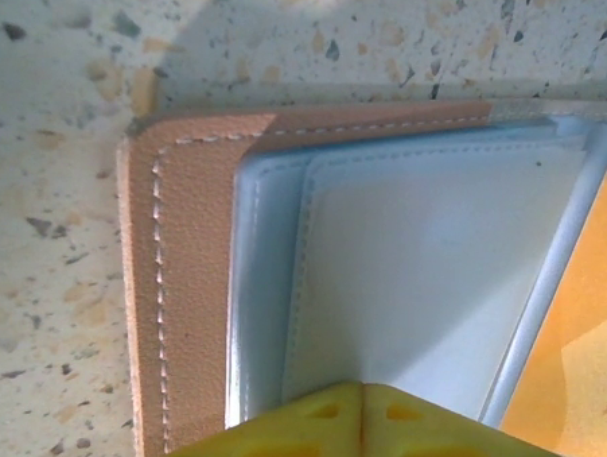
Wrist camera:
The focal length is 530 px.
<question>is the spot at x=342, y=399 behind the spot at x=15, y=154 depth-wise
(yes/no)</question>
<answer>Yes.</answer>
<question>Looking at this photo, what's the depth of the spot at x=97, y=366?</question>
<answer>The estimated depth of the spot at x=97, y=366 from the camera is 0.074 metres.</answer>
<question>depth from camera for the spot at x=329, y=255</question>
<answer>The range from the camera to the spot at x=329, y=255 is 0.074 metres.</answer>
